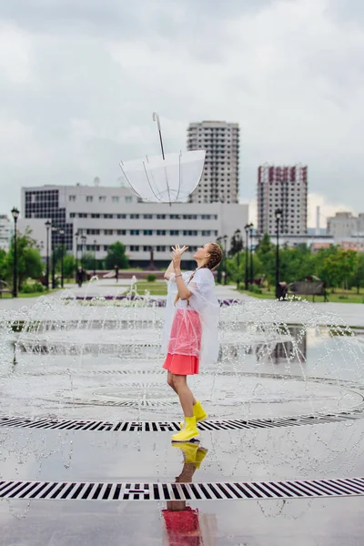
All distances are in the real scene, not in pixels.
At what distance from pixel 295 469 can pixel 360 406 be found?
3.36 meters

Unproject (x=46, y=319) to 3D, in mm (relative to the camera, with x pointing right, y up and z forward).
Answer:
(-4492, -1558, 24312)

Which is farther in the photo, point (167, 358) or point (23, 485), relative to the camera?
point (167, 358)

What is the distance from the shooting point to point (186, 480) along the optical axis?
17.8 feet

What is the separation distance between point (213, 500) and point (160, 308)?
2405cm

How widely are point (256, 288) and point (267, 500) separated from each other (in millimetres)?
45838

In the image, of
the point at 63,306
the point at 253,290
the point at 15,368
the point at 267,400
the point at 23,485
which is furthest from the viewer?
the point at 253,290

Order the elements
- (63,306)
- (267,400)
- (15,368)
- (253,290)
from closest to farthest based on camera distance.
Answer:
(267,400) → (15,368) → (63,306) → (253,290)

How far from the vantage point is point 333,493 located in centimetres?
514

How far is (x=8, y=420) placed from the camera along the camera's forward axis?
7691 millimetres

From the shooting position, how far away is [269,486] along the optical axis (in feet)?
17.4

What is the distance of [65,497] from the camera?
4.96 m

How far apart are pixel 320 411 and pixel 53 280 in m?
50.1

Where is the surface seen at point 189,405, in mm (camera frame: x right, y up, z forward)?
(73, -1246, 6883)

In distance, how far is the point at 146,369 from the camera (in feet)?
40.2

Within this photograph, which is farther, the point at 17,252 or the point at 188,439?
the point at 17,252

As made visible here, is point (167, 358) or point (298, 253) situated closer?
point (167, 358)

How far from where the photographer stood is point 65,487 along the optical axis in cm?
519

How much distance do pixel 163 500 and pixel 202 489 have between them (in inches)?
16.3

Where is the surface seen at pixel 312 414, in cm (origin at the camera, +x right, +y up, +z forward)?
(147, -160, 826)

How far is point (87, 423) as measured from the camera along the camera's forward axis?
24.9ft

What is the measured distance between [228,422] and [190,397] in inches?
39.0

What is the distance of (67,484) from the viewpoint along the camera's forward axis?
5.26 meters
